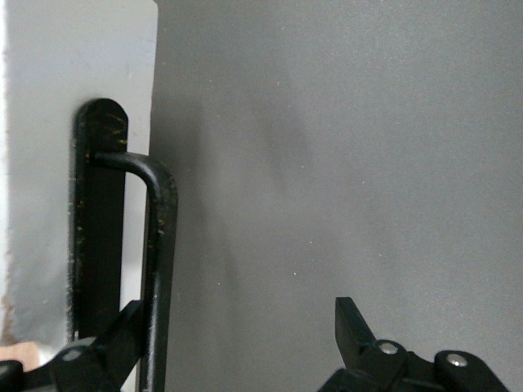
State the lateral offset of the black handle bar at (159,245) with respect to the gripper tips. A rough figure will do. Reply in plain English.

3 cm to the left, approximately.

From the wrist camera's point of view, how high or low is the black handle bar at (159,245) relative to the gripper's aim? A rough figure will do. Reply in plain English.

5 cm up in the tool frame.

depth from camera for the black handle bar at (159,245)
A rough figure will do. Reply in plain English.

Its depth is about 12 cm.

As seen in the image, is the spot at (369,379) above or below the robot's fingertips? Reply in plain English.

The spot at (369,379) appears below the robot's fingertips in the image.

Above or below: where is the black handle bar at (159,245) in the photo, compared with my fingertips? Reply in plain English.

In the photo, the black handle bar at (159,245) is above the fingertips.

